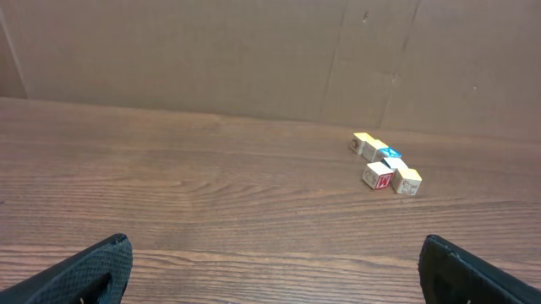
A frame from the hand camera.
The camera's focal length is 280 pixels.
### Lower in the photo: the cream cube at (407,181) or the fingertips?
In the photo, the fingertips appear lower than the cream cube at (407,181).

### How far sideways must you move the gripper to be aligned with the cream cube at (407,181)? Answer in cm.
20.5 centimeters right, approximately.

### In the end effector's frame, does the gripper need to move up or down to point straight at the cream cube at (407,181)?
Shift down.

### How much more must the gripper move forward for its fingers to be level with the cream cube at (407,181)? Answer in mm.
Roughly 282 millimeters.

